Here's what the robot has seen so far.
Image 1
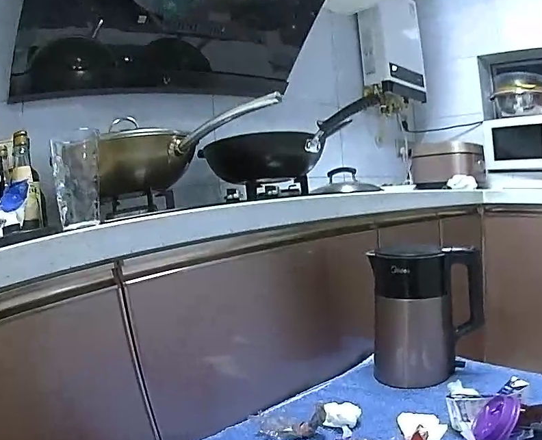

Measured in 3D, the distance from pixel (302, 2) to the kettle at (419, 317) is 101.9 cm.
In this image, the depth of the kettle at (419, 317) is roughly 65.9 cm.
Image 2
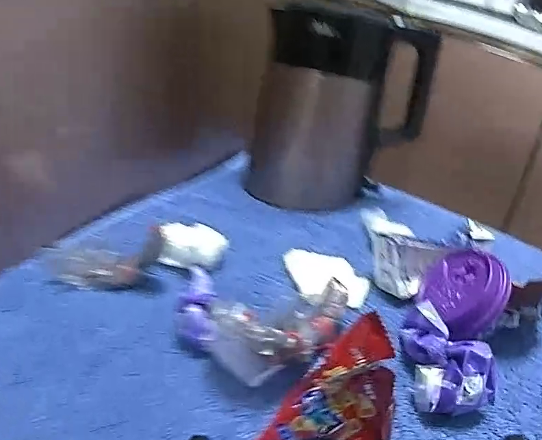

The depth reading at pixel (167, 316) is 30.7 cm.
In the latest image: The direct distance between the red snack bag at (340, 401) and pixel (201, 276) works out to 16.5 cm.
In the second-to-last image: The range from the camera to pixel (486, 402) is 48.3 cm.
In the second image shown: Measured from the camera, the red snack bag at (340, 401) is 20.5 cm away.
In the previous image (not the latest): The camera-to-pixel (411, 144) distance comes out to 200.7 cm.
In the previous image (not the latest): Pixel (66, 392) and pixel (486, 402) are 57.6 cm apart.
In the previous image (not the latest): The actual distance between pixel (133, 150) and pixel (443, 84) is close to 165.3 cm.
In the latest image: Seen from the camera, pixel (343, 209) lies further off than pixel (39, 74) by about 18.1 cm.
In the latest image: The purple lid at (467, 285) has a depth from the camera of 28.9 cm.
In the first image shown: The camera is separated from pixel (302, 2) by 119.2 cm.
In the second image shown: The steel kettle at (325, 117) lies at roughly 45.4 cm from the camera.
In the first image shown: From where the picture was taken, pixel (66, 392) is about 46.9 cm away.
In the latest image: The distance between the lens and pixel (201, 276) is 33.2 cm.
